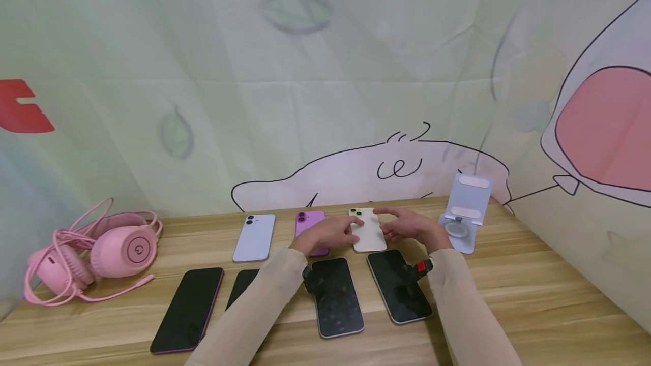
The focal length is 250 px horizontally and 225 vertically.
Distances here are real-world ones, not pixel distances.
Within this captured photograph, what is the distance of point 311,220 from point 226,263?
20.0cm

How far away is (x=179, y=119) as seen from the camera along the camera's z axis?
0.47 meters

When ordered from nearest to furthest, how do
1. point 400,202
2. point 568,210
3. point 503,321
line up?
point 503,321 < point 568,210 < point 400,202

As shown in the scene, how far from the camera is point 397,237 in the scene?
54.1 cm

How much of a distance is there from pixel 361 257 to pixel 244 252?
23.4cm

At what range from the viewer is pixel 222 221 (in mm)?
583

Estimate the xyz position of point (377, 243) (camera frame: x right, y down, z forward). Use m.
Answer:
(0.088, 0.142, 0.526)

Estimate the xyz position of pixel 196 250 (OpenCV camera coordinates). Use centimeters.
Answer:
(-28.1, 15.1, 50.4)

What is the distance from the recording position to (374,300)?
0.42 m

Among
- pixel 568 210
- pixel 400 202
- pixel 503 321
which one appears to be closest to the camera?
pixel 503 321

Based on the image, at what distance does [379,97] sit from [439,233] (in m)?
0.31

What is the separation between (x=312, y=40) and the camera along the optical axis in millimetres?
429

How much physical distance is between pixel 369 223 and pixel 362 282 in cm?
16.3

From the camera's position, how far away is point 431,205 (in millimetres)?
650

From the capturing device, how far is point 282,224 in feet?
1.91

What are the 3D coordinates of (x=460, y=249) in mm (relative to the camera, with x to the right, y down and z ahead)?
(261, 154, 521)

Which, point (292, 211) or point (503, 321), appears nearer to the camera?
point (503, 321)

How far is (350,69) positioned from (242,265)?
0.46 metres

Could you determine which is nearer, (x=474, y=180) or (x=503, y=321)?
(x=503, y=321)

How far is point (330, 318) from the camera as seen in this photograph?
1.295 ft

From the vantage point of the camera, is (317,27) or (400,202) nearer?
(317,27)

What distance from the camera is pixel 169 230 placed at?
1.831 ft

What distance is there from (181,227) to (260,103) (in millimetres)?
359
